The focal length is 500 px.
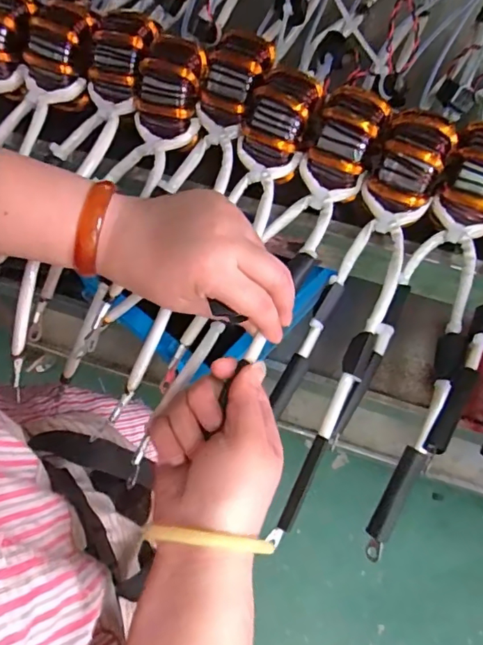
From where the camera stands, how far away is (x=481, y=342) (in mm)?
319

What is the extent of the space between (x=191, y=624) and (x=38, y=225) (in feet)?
0.746

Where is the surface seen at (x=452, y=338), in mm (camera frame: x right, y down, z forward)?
(138, 10, 330)

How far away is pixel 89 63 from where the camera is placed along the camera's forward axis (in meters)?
0.399

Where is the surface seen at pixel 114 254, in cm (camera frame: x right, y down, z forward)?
(-7.7, -4.1, 30.4)

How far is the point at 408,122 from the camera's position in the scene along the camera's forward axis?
353 mm

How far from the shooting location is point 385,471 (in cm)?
117.9

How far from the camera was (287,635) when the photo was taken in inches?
43.38

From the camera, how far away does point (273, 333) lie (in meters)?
0.324

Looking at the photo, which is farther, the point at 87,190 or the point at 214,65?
the point at 214,65

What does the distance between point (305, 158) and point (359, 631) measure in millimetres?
1096

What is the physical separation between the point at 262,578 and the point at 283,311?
100.2 centimetres

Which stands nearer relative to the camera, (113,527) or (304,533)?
(113,527)

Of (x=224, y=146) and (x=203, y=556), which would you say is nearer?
(x=203, y=556)

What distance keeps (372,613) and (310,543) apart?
0.191 meters

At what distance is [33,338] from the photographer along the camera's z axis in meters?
0.413

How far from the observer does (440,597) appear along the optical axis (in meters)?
1.122

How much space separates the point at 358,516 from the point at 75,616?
106.6 centimetres

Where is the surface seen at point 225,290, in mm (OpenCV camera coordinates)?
(-9, -19, 291)

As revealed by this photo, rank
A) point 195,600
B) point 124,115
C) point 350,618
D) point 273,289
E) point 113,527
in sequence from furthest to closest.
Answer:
point 350,618, point 124,115, point 113,527, point 273,289, point 195,600

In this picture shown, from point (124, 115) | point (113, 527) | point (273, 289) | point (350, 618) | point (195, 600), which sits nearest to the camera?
point (195, 600)

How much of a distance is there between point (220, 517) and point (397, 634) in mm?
1085

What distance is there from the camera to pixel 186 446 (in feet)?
0.966
